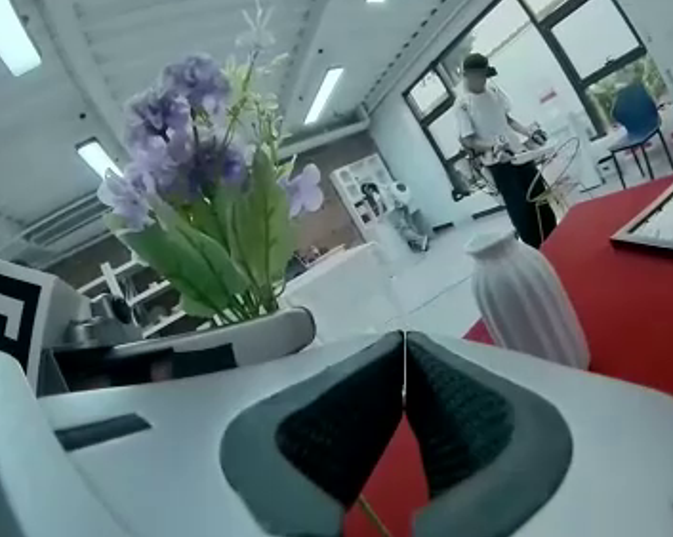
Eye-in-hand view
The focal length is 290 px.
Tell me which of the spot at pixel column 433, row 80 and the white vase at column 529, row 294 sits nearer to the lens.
Looks like the white vase at column 529, row 294.
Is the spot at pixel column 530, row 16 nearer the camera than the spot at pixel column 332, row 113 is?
Yes
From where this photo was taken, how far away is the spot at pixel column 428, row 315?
Somewhere near 2.18m.
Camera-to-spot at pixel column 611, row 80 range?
It's roughly 1.62m from the lens.
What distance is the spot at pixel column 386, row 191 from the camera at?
4.22m or so.
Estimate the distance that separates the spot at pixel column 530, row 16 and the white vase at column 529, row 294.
Roughly 3.78m.
